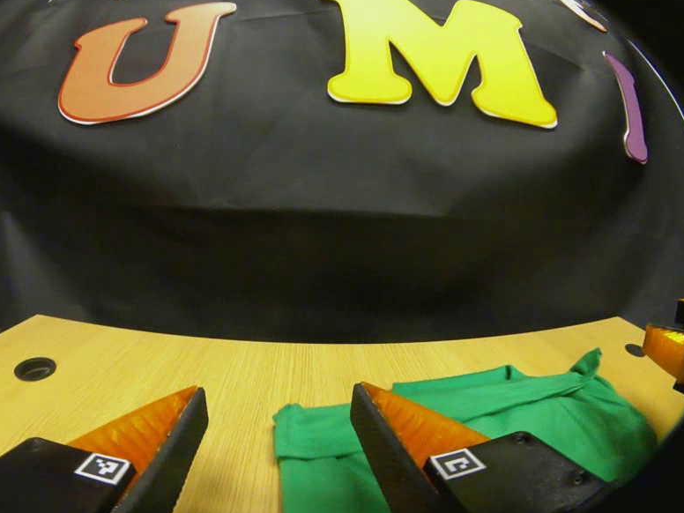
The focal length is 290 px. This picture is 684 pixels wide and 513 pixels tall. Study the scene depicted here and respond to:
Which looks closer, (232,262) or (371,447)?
(371,447)

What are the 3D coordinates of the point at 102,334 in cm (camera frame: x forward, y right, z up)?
(25.5, -30.5, -11.5)

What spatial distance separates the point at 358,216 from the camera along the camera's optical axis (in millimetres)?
313

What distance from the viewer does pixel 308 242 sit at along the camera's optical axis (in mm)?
320

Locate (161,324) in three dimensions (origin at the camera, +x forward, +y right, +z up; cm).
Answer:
(33.2, -25.3, -11.1)

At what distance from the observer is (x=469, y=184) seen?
31.1 cm

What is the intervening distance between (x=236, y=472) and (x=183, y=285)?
10.60 inches

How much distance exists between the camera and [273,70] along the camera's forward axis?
252 mm

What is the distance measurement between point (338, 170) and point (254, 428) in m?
0.295

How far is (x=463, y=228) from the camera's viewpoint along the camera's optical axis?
0.327m

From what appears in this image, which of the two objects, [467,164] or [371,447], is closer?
[371,447]

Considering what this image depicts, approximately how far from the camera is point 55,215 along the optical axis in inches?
9.95

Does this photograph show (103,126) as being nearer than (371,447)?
No

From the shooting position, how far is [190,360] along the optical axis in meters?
0.252

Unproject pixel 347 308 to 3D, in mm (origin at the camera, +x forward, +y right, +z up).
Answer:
(351, 9, -74)

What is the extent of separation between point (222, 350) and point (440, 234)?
0.978 ft

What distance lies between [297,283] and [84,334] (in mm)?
307

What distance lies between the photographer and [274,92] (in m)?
0.261

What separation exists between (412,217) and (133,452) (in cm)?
33.0

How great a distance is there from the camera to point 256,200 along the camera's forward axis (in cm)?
29.6

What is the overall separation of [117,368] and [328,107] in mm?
396
